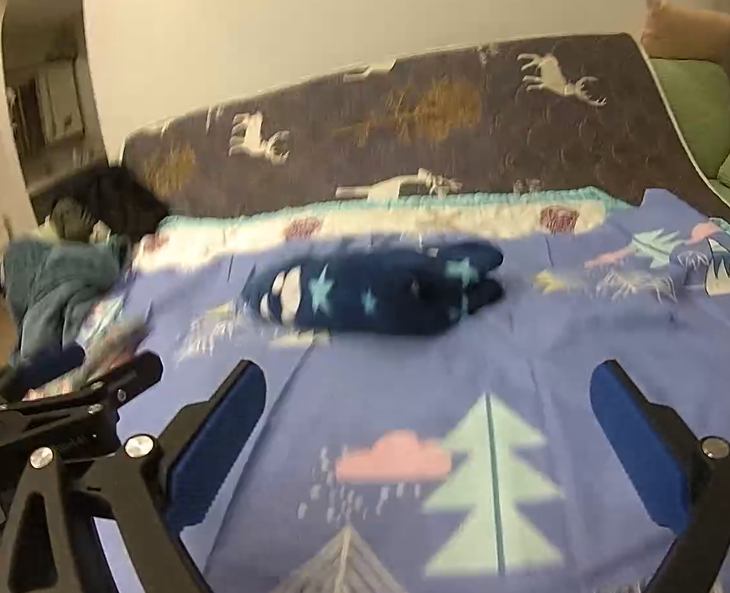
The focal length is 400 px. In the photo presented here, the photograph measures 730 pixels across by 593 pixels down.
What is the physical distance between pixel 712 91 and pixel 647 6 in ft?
1.19

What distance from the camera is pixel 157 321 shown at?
0.76 metres

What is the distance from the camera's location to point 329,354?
1.435 feet

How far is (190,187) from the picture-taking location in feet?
4.16

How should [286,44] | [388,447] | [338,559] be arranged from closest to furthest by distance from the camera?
[338,559]
[388,447]
[286,44]

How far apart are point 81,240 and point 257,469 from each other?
3.986ft

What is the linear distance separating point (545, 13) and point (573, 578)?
4.727 feet

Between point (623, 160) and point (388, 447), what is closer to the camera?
point (388, 447)

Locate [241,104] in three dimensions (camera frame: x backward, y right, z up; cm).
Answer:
(-128.2, -46.7, 66.4)

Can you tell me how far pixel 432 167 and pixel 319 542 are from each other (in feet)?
3.04

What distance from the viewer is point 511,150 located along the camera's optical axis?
0.96 meters

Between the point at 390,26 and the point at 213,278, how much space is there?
98.5cm

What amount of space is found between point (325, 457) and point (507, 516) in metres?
0.15

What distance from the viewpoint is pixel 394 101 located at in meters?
1.11

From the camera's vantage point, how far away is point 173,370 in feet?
1.56

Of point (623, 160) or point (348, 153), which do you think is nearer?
point (623, 160)

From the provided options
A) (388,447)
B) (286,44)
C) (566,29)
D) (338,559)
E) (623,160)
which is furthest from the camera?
(286,44)

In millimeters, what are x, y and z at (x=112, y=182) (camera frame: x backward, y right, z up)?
(-1176, -908, 361)

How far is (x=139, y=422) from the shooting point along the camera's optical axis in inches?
15.24

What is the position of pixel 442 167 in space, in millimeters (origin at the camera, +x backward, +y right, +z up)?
(-986, 196, 333)

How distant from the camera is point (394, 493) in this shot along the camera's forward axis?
10.39 inches

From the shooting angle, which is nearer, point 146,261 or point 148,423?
point 148,423

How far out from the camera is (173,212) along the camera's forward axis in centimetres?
123.8
